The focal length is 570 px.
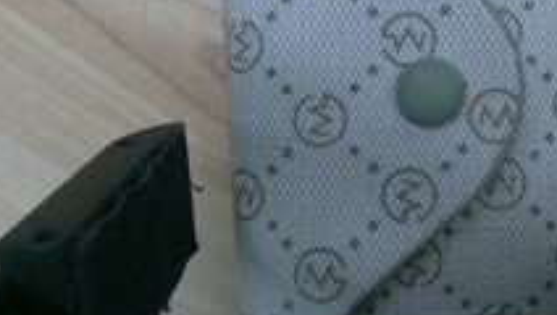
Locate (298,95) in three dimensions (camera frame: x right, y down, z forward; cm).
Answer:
(0.3, -1.0, 9.0)

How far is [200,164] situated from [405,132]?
48 mm

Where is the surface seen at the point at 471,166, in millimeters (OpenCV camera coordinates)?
(30, 1, 84)

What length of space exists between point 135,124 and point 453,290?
7.0cm

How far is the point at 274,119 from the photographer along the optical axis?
91mm

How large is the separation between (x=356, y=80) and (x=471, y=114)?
0.019 meters

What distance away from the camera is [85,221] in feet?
0.224

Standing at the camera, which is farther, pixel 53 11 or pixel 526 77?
pixel 53 11

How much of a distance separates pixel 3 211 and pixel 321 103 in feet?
0.242

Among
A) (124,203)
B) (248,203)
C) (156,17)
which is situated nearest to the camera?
(124,203)

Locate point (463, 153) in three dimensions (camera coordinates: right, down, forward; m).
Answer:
(0.028, -0.001, 0.085)

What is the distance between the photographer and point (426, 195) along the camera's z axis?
0.086 metres

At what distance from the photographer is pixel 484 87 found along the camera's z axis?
83mm

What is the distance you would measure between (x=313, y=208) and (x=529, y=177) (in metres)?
0.035

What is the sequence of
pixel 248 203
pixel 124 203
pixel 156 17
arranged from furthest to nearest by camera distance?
pixel 156 17, pixel 248 203, pixel 124 203

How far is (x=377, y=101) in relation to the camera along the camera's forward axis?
0.086 meters

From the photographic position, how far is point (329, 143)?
89 mm

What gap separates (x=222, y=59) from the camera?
11.6cm

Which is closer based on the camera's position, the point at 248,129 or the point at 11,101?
the point at 248,129

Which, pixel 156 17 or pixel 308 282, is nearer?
pixel 308 282

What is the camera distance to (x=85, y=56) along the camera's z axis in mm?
120

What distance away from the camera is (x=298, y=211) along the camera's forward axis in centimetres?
9.1
